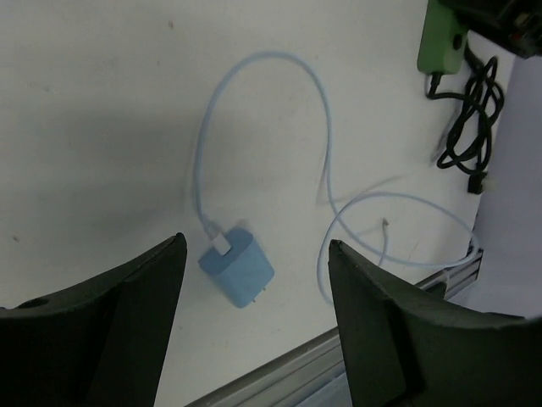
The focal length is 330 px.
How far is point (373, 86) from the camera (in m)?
0.325
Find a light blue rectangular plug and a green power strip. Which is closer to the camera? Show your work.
Light blue rectangular plug: pixel (241, 271), depth: about 24.0 cm
Green power strip: pixel (443, 44), depth: about 34.7 cm
Depths: 24.0 < 34.7
Answer: light blue rectangular plug
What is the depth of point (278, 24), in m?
0.237
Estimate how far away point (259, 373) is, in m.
0.324
